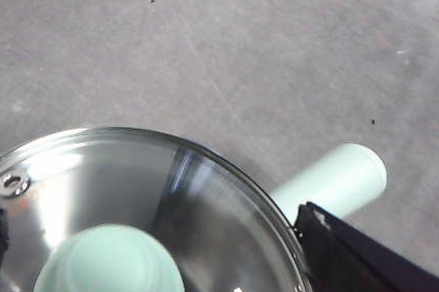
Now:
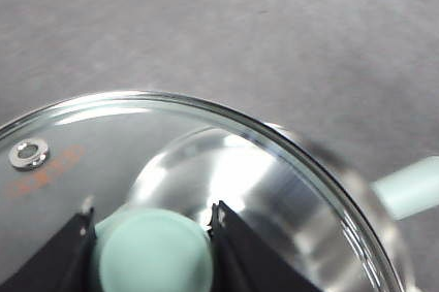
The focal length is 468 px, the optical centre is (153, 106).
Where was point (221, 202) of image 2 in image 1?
moved
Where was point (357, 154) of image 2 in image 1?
[271, 150]
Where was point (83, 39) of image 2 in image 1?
out of view
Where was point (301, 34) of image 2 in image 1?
[197, 21]
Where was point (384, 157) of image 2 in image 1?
[302, 149]
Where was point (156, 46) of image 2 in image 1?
[27, 54]
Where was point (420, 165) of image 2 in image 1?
[329, 159]
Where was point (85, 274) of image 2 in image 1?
on the gripper
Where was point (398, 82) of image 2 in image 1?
[308, 60]
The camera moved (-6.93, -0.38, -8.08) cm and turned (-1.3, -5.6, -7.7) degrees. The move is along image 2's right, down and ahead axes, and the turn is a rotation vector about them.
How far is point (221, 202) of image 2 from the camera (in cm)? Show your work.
Match in image 1: it moved, so can't triangulate
Depth by eye: about 11.8 cm
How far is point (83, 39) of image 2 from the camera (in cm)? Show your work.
Match in image 1: out of view, so can't triangulate
Depth by eye: about 52.3 cm
